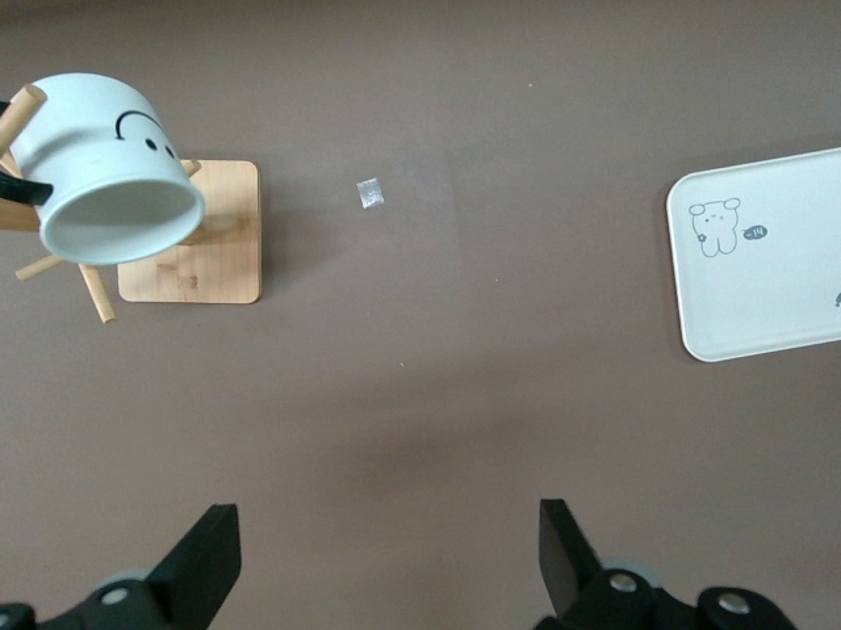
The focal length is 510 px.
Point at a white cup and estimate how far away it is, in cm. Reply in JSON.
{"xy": [124, 202], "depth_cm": 31.5}
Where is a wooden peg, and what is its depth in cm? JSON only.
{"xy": [92, 276], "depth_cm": 35.1}
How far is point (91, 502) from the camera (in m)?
0.615
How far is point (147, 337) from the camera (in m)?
0.596
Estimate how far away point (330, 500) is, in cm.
61.7
